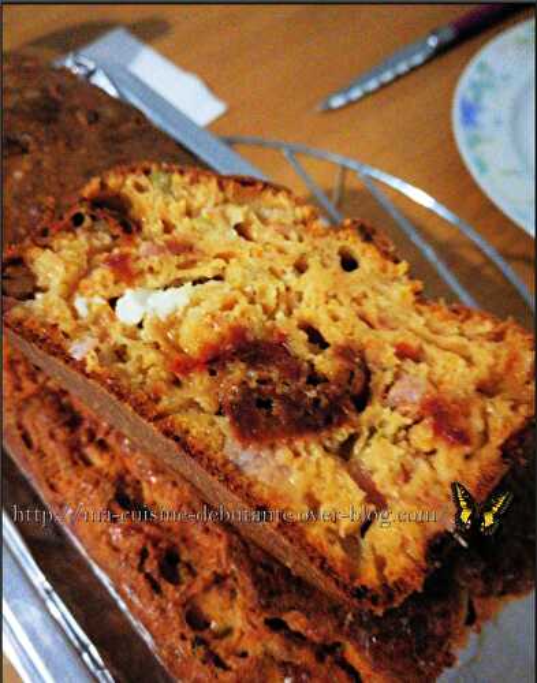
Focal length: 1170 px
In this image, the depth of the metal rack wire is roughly 16.8 in.
